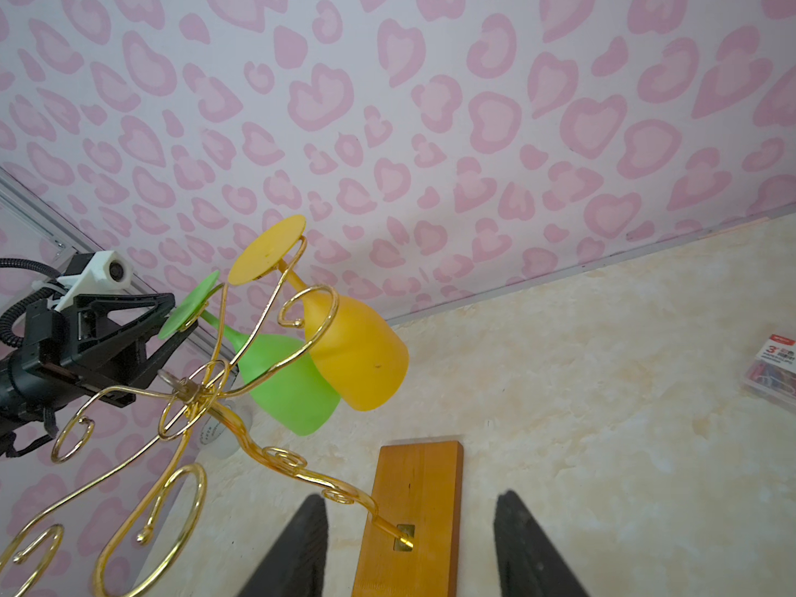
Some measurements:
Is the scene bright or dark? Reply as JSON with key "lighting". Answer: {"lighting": "bright"}
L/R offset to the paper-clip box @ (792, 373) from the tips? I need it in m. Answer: right 0.356 metres
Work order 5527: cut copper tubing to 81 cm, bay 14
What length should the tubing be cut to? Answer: 81 cm
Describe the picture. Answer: A gold wire rack holds a green and a yellow plastic goblet upside down over a pale table, with a black robot gripper at the left and a wall of pink hearts behind.
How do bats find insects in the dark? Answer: Most insect-eating bats use echolocation, listening for echoes of their calls.
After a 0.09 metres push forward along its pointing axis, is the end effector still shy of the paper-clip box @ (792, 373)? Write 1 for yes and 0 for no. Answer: 1
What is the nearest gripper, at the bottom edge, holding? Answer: Nothing
